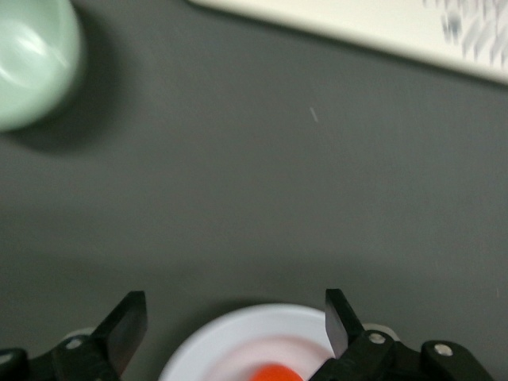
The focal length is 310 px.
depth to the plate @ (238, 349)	29.7 cm.
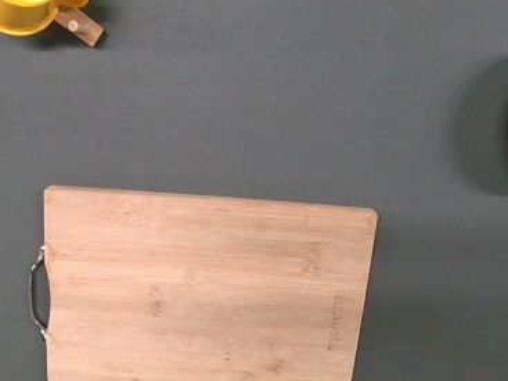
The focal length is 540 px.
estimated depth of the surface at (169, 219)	53.2 cm.
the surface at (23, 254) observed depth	54.2 cm.
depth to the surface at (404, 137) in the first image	30.4 cm.
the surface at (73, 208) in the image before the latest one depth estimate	28.8 cm.
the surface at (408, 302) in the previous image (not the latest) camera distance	32.3 cm.
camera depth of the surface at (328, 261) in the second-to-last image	31.2 cm.
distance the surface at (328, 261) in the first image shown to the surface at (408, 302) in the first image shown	9.9 cm.
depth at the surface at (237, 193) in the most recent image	54.2 cm.
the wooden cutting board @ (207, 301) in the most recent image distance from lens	55.2 cm.
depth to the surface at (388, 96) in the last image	53.1 cm.
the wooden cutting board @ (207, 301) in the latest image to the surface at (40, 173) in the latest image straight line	21.4 cm.
